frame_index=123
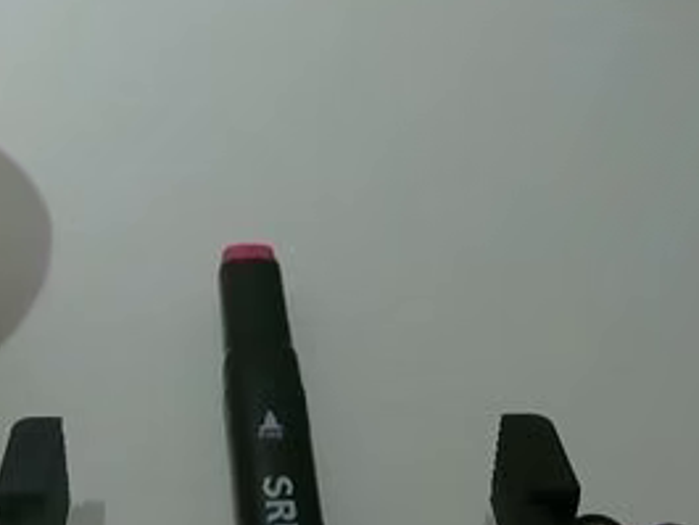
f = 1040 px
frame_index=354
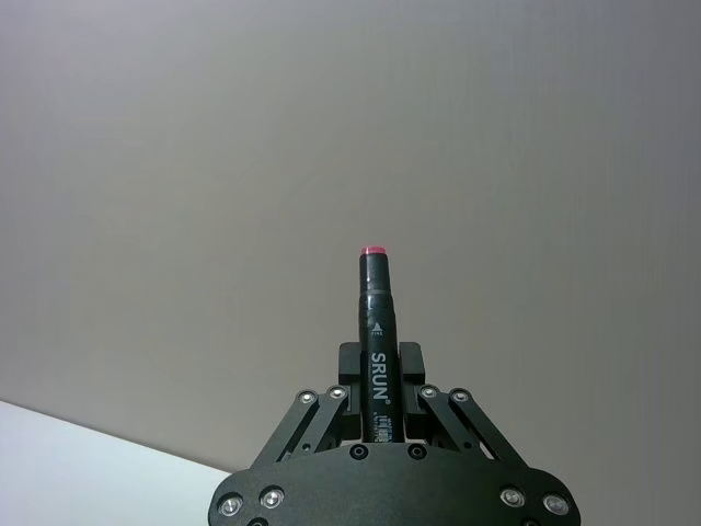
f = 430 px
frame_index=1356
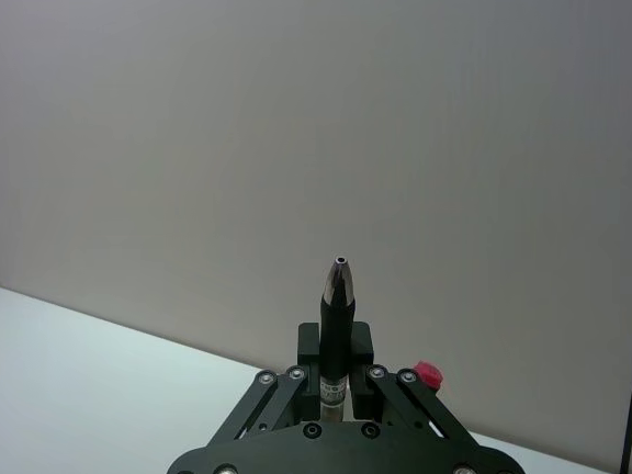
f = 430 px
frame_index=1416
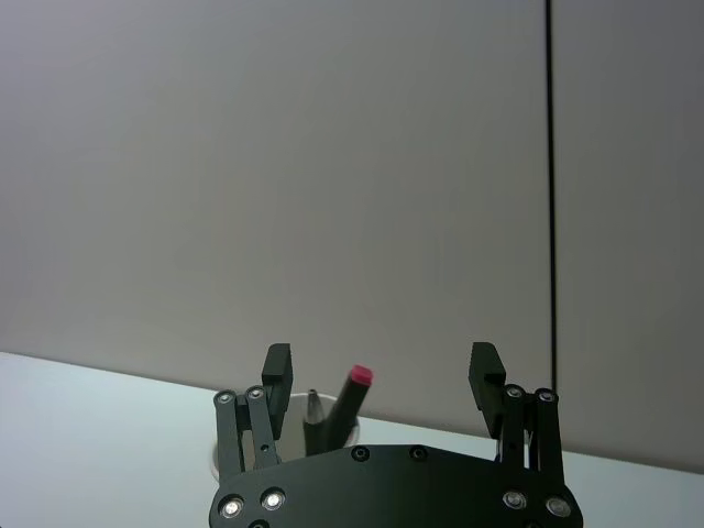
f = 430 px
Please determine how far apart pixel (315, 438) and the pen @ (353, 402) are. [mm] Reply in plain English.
About 39mm, straight-line.

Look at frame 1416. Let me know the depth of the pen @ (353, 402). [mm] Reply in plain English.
Looks like 252mm.

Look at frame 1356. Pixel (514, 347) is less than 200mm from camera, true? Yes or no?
no

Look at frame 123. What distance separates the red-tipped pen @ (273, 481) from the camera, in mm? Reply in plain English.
I'd say 188mm.

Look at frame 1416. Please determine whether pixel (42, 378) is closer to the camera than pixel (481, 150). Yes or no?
no

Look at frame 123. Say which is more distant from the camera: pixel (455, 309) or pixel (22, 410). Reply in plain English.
Pixel (455, 309), by depth.

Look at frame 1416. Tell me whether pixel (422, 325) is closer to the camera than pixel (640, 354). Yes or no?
no

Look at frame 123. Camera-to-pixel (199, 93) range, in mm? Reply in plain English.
It's 282mm away.

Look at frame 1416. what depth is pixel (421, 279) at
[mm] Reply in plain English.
About 381mm from the camera.

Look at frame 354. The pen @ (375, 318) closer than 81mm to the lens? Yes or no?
no

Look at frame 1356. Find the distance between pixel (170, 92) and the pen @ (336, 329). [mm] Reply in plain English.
373mm

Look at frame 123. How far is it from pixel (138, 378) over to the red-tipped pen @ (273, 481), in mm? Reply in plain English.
Estimated: 45mm.

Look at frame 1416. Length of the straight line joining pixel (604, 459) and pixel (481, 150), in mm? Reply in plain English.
Around 274mm.

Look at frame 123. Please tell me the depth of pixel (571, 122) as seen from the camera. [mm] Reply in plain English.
I'd say 296mm.

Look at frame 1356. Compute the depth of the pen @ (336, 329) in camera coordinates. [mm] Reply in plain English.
Around 146mm.

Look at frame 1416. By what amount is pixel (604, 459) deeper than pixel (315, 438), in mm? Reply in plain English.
88mm, approximately.

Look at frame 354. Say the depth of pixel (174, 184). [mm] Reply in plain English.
442mm from the camera.

